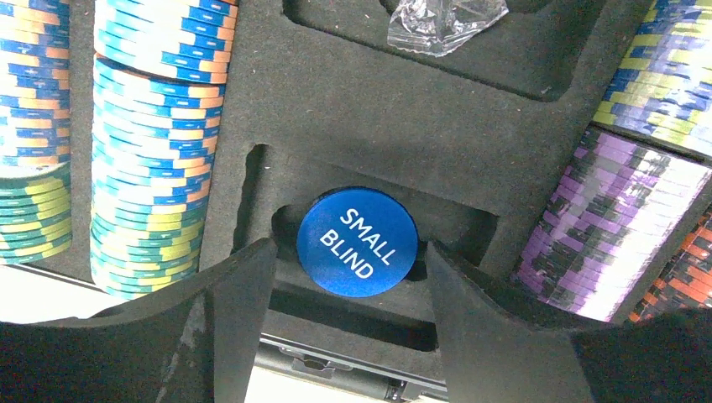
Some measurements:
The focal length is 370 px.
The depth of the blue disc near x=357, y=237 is 14.6 cm.
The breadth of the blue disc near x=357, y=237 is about 4.9 cm.
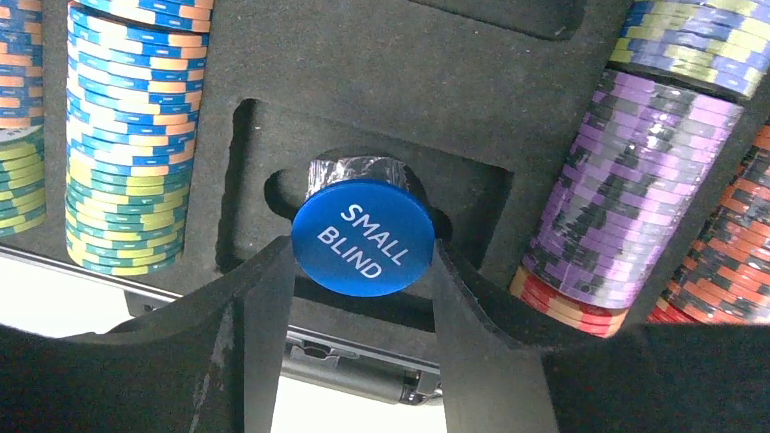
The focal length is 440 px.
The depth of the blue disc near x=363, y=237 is 14.1 cm.
